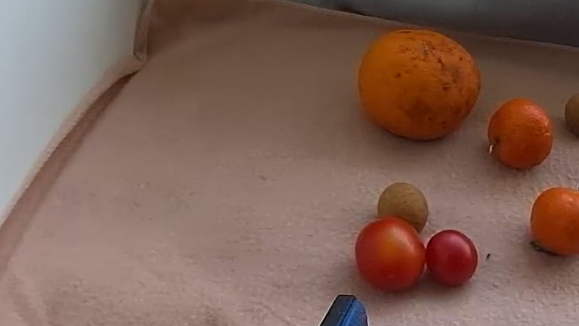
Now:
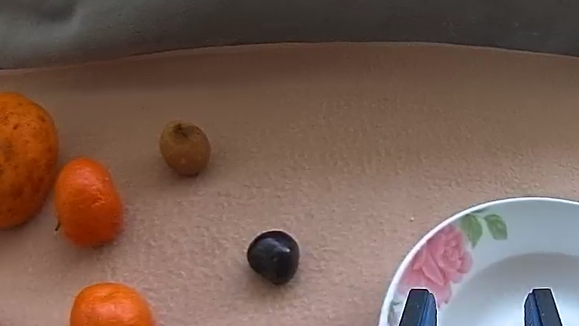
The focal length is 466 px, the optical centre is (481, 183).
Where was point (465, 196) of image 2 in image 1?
out of view
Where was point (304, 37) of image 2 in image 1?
out of view
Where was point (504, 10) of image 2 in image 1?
out of view
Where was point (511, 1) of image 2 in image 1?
out of view
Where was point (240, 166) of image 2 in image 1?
out of view
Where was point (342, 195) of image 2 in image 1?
out of view
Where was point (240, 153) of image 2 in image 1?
out of view
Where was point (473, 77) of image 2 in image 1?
out of view
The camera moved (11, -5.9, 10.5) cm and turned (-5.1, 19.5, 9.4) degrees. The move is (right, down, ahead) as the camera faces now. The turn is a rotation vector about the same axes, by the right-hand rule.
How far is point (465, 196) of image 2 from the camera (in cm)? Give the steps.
Match in image 1: out of view, so can't triangulate
Estimated depth ≈ 27.1 cm
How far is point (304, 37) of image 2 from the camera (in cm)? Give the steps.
Match in image 1: out of view, so can't triangulate
Estimated depth ≈ 28.7 cm
